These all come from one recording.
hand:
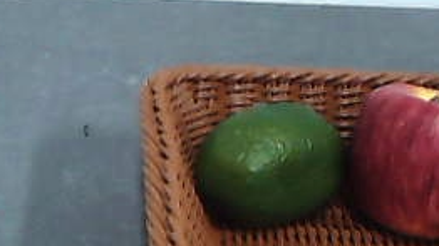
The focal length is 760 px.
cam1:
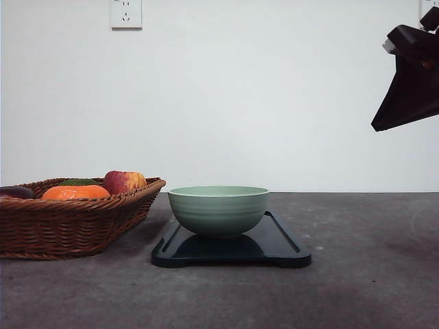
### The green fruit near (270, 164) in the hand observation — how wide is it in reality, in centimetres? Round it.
7 cm

